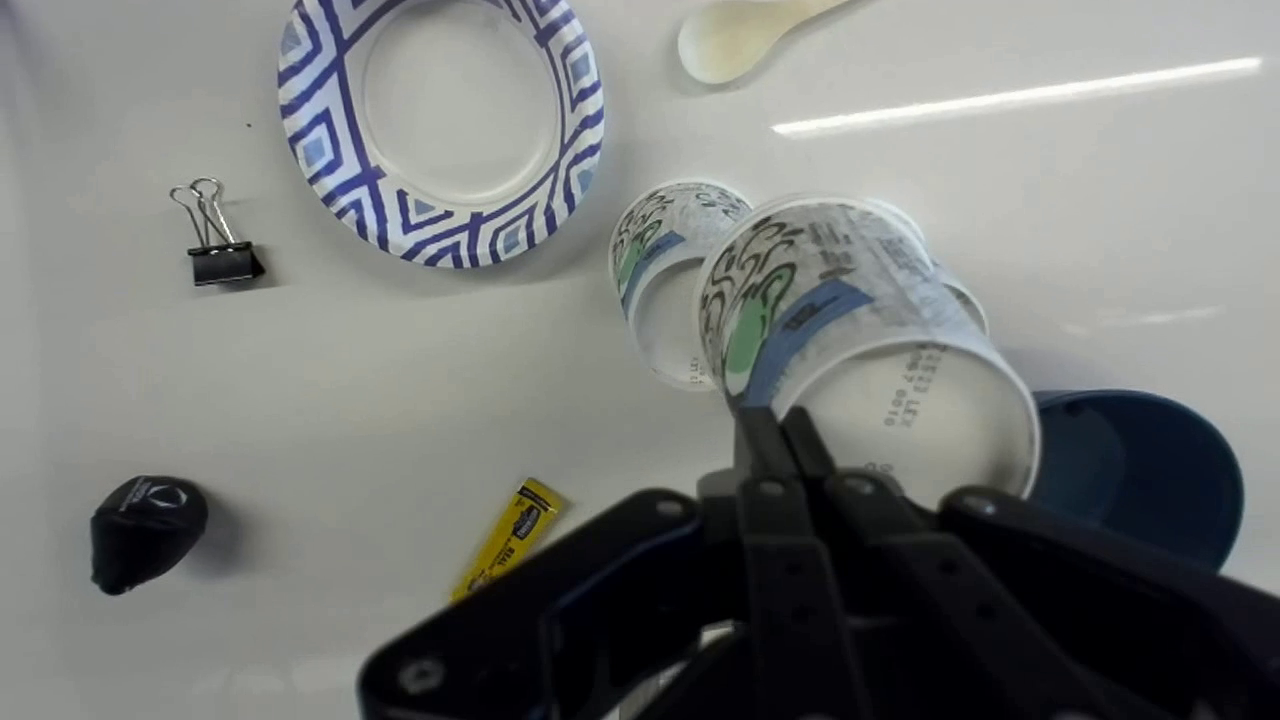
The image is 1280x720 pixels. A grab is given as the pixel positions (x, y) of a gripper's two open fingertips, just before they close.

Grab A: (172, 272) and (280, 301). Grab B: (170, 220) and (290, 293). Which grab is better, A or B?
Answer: B

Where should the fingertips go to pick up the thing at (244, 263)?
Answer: [[220, 214], [241, 296]]

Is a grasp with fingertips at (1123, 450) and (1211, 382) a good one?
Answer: Yes

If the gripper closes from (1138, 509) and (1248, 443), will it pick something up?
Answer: Yes

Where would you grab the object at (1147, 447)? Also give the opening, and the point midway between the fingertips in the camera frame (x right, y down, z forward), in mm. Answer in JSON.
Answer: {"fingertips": [[1113, 444], [1221, 385]], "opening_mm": 60, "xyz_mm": [279, 27, 393]}

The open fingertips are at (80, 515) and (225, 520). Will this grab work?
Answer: Yes

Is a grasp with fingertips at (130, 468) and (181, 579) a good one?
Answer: Yes

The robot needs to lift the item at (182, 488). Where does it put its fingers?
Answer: [[95, 483], [202, 562]]

